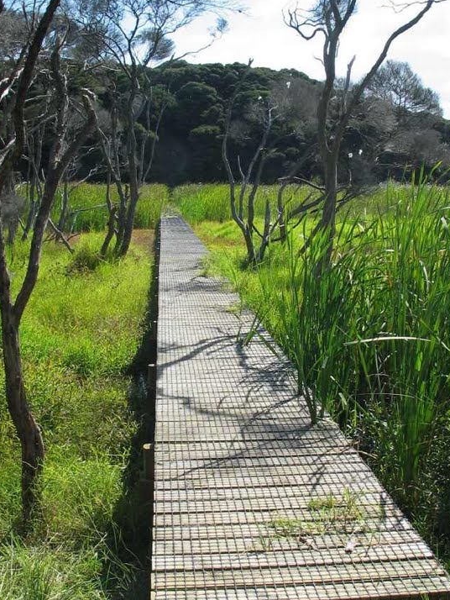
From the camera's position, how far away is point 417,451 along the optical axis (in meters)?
2.57

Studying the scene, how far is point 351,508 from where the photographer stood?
87.3 inches

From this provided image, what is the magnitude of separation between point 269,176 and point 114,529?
68.8ft

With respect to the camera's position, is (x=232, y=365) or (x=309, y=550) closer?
(x=309, y=550)

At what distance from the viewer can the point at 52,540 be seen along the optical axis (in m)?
2.54

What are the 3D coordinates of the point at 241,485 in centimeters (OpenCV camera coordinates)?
(5, 60, 240)

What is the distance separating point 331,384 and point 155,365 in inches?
42.2

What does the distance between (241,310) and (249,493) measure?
9.47 feet

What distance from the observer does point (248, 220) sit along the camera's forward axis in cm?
880

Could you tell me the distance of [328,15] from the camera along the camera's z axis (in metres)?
6.09

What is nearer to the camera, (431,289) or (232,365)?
(431,289)

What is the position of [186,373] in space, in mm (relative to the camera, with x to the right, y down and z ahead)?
(-187, 360, 3644)

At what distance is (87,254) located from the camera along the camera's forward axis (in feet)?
29.0

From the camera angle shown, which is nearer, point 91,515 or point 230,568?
point 230,568

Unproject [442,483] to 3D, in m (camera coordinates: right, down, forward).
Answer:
(0.78, 0.66, 2.67)

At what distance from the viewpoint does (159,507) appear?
2272 mm

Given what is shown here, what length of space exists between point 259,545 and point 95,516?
87 cm

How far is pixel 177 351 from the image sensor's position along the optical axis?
4070 mm

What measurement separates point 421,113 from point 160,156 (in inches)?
563

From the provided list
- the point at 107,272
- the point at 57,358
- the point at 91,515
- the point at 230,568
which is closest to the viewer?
the point at 230,568

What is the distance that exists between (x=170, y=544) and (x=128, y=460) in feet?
4.59

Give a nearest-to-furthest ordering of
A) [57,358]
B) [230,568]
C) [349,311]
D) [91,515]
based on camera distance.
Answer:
[230,568], [91,515], [349,311], [57,358]

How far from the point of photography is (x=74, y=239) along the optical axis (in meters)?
13.2
